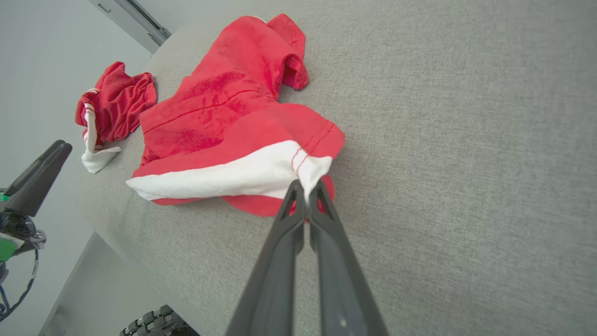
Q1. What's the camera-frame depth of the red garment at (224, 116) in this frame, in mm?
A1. 235

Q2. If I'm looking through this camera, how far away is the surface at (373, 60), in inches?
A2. 9.2

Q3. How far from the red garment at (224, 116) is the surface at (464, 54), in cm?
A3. 22.8

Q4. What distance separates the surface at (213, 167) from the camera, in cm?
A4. 18.2

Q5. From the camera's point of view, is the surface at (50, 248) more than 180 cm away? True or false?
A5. false

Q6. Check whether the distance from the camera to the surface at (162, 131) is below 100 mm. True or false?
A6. false

